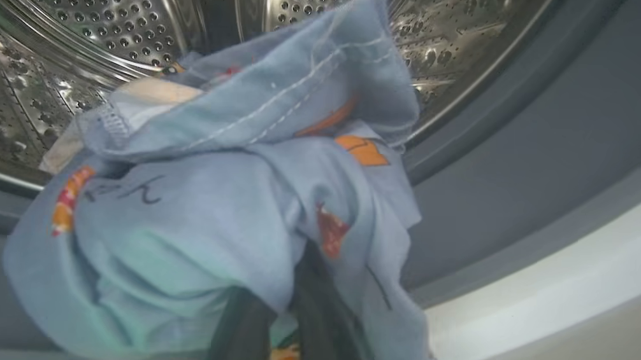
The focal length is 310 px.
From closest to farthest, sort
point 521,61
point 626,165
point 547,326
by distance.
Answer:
1. point 626,165
2. point 521,61
3. point 547,326

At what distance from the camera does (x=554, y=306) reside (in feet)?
0.589

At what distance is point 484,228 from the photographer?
0.445 ft

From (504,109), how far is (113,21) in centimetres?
40.2

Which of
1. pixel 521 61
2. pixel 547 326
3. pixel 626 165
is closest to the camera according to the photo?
pixel 626 165

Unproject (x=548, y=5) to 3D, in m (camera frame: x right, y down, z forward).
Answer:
(0.091, -0.070, 0.130)

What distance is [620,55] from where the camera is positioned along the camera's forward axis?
106mm

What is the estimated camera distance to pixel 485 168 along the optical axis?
0.140 metres

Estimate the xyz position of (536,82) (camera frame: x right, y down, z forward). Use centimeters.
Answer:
(8.5, -3.9, 12.9)

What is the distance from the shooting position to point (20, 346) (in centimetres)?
9.8

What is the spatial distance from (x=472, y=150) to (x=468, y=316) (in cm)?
10.8

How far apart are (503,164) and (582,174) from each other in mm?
27

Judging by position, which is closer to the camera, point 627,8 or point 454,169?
point 627,8

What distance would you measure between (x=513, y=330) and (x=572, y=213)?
4.39 inches

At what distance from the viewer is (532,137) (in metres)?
0.127

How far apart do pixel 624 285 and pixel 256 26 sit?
389 millimetres

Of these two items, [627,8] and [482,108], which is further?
[482,108]

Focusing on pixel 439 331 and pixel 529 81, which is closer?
pixel 529 81

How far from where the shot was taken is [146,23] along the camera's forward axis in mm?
345

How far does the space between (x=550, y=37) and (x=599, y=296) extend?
0.464ft

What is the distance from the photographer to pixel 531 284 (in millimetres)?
176

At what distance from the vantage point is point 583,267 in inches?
6.62

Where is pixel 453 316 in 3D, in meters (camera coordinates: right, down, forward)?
(0.081, 0.084, 0.190)
